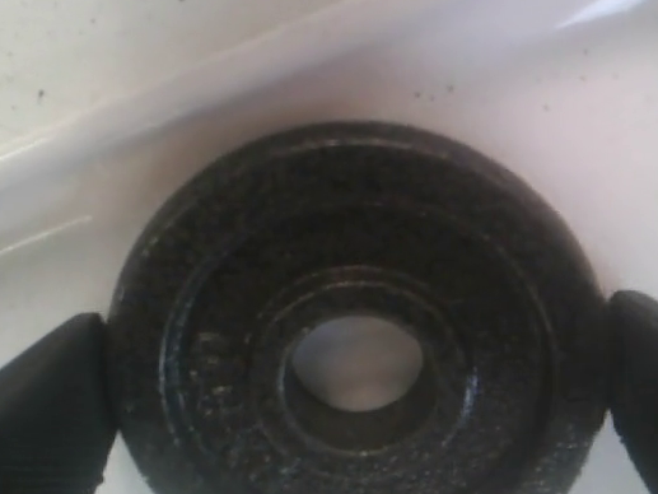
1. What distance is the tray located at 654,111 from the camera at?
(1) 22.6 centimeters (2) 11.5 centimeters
2
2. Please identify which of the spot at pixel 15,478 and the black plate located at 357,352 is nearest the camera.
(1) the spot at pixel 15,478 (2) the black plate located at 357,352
1
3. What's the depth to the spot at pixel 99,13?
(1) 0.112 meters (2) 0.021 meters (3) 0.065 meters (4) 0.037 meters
1
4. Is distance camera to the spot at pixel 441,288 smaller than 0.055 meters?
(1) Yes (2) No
2
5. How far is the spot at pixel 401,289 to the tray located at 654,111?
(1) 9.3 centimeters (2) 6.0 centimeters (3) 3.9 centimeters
2
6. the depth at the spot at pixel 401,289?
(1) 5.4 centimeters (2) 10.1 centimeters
2
